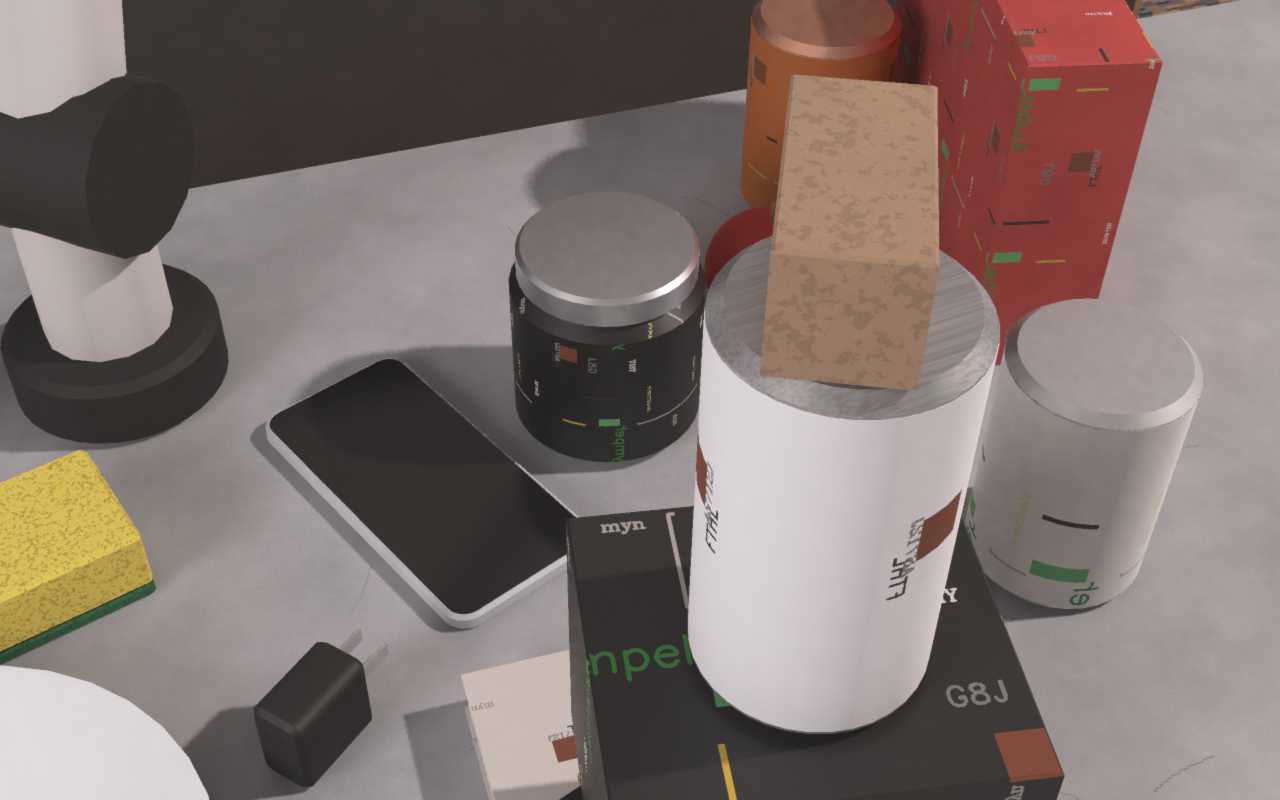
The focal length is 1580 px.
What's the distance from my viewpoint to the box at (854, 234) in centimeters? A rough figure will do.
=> 31 cm
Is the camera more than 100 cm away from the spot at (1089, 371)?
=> no
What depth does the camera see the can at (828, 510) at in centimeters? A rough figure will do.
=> 35 cm
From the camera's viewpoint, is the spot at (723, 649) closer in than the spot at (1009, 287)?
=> yes
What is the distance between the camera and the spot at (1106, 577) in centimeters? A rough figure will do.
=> 63 cm
